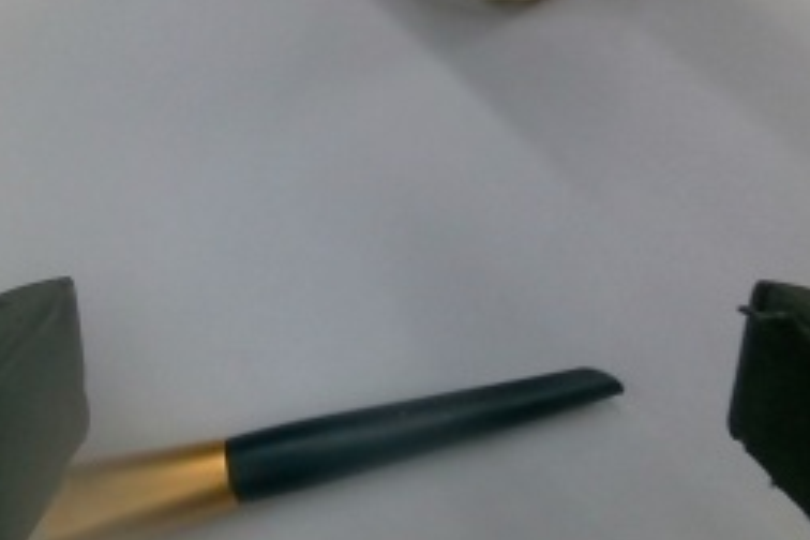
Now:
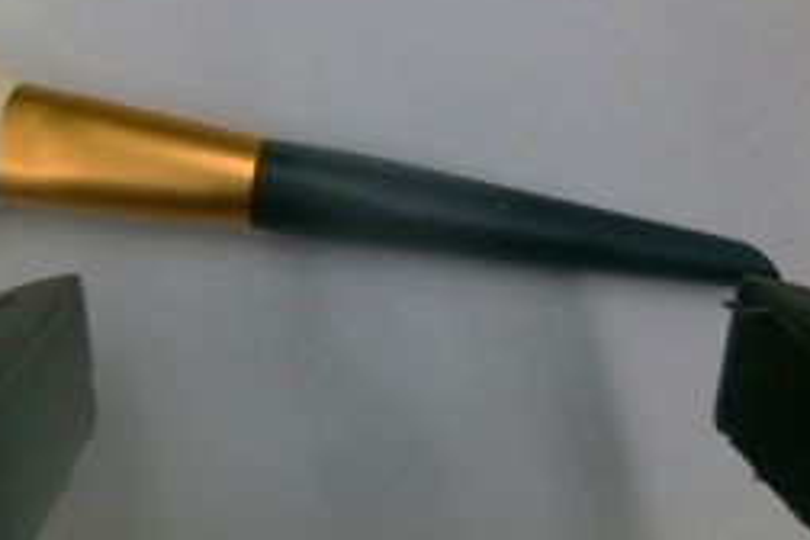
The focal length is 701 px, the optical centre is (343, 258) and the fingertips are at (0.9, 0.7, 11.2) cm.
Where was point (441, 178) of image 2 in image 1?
[356, 412]
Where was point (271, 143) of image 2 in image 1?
[232, 439]
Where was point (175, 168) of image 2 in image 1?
[171, 484]
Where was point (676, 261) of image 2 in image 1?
[552, 398]
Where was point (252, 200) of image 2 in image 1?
[232, 484]
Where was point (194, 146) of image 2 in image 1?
[181, 461]
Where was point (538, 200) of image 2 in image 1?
[426, 401]
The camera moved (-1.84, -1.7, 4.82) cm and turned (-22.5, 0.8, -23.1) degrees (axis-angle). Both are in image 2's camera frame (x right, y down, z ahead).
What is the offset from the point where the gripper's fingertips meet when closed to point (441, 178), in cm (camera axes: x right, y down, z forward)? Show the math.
In image 1: (356, 412)
Lens distortion: small
Without the rotation = (356, 412) rotated by (22.5, -0.8, 23.1) degrees = (340, 131)
Shift in x = 340 - 441 = -101 px
Pixels from centre = 340 - 343 = -3 px
Depth = (focal length * move right - pixels from centre * move ahead) / shift = (701 * (-1.84) - (-3) * 4.82) / (-101) = (-1289.84 - (-14.46)) / (-101) = -1275.38 / (-101) = 12.6 cm
Right of the camera = (x - centre x) * depth / focal length = (441 - 343) * 12.6 / 701 = 1.8 cm
Down from the camera = (y - centre y) * depth / focal length = (178 - 258) * 12.6 / 701 = -1.4 cm
From the fingertips = (right, down, depth) - fingertips = (1.8, -1.4, 12.6) - (0.9, 0.7, 11.2) = (0.9, -2.1, 1.4) cm
Between the fingers? no
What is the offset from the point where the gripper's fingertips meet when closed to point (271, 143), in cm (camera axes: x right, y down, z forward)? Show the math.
In image 1: (232, 439)
Lens distortion: small
Without the rotation = (232, 439) rotated by (22.5, -0.8, 23.1) degrees = (217, 107)
Shift in x = 217 - 271 = -54 px
Pixels from centre = 217 - 343 = -126 px
Depth = (focal length * move right - pixels from centre * move ahead) / shift = (701 * (-1.84) - (-126) * 4.82) / (-54) = (-1289.84 - (-607.32)) / (-54) = -682.52 / (-54) = 12.6 cm
Right of the camera = (x - centre x) * depth / focal length = (271 - 343) * 12.6 / 701 = -1.3 cm
Down from the camera = (y - centre y) * depth / focal length = (143 - 258) * 12.6 / 701 = -2.1 cm
From the fingertips = (right, down, depth) - fingertips = (-1.3, -2.1, 12.6) - (0.9, 0.7, 11.2) = (-2.2, -2.8, 1.4) cm
Between the fingers? no
